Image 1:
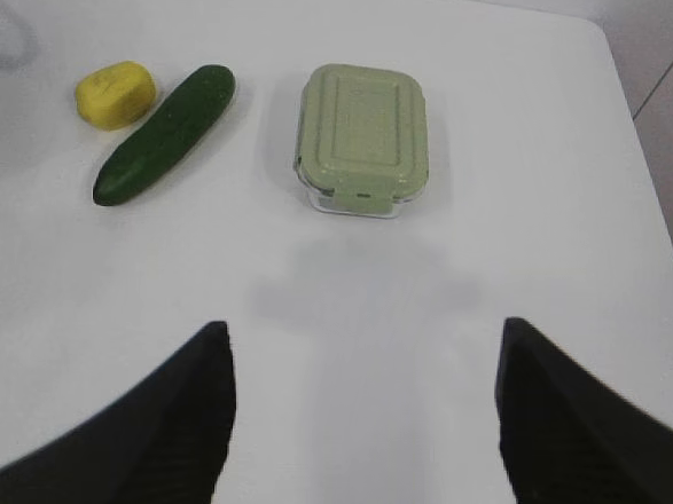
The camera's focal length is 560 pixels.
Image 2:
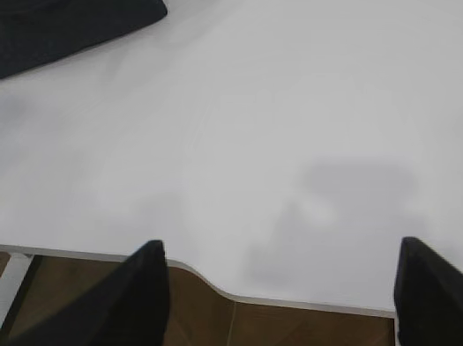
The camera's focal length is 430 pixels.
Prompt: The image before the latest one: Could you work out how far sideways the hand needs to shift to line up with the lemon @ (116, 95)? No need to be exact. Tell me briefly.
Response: Probably 0.20 m left.

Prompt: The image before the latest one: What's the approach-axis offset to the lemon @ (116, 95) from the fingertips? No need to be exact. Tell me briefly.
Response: 0.39 m in the pointing direction.

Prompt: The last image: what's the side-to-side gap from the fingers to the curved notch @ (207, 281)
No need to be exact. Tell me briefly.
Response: Just about 0.06 m left.

